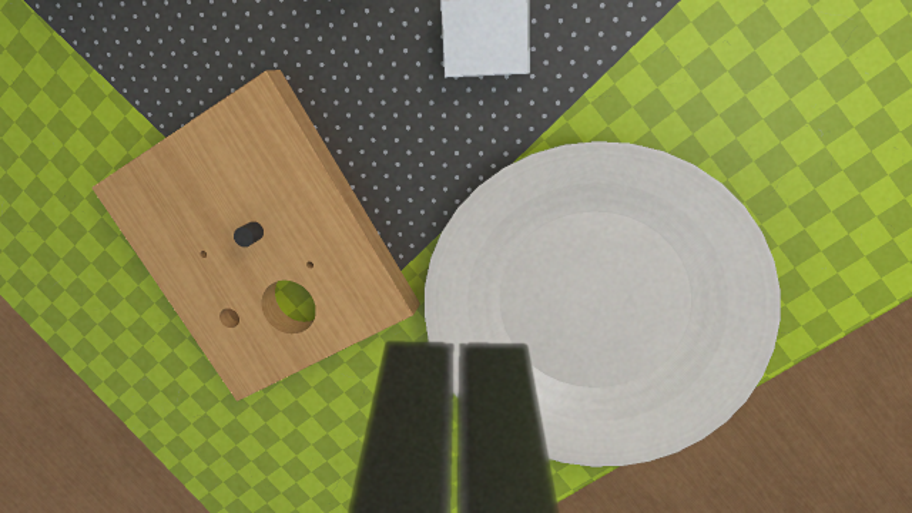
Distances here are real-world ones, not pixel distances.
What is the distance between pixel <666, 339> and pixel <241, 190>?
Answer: 10 inches.
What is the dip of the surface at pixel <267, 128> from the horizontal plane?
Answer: 0°.
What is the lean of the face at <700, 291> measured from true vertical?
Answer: 67°.
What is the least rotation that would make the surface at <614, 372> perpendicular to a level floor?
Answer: 90°.
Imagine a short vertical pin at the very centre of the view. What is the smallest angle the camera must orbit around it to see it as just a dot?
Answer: 20°.
